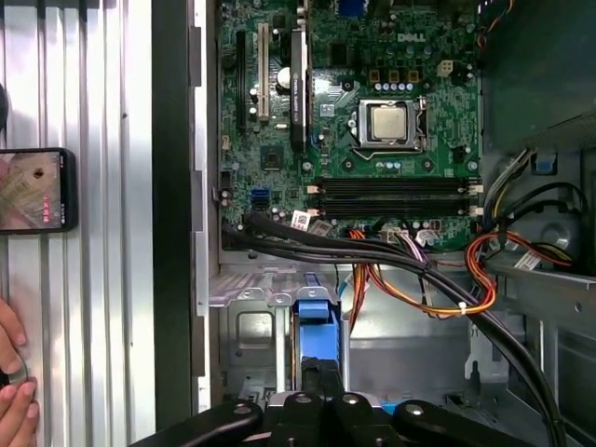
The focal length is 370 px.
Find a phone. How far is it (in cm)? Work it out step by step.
Pixel: (36, 189)
Endpoints: (39, 148), (39, 233)
Size in the image = 233 - 148 = 85 px
Physical size ≈ 7.9 cm
Depth = focal length × physical size / size in the image = 370 × 7.9 / 85 = 34.4 cm
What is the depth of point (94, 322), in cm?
35.6
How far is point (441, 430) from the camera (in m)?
0.10
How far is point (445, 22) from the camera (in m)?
0.35
